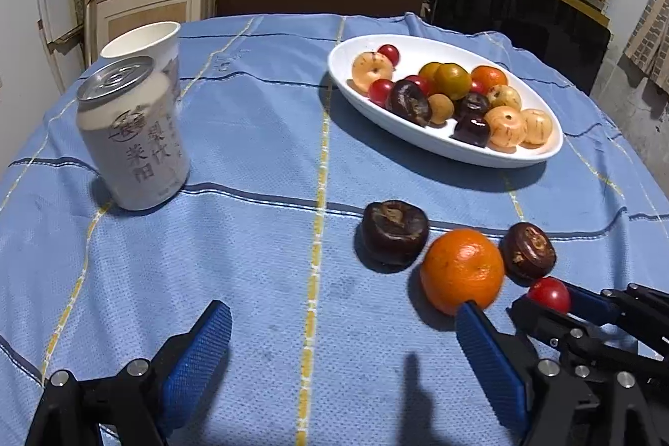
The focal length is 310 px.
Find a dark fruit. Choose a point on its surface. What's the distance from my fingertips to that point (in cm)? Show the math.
Where the fingertips would meet: at (342, 303), depth ~ 13.1 cm
Dark fruit: at (393, 225), depth ~ 16.7 cm
Forward = object depth - fingertip depth = 16.7 - 13.1 = 3.6 cm
Right of the fingertips ~ 2.8 cm
Down from the fingertips ~ -3.3 cm
Distance = sqrt(forward**2 + right**2 + down**2) = sqrt(3.6**2 + 2.8**2 + (-3.3)**2) = 5.6 cm
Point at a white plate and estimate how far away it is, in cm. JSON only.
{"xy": [418, 51], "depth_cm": 35.1}
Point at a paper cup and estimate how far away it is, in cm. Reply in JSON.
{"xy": [156, 40], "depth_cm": 19.0}
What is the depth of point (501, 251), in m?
0.186
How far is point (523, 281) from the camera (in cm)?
17.8
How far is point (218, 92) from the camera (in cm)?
27.4
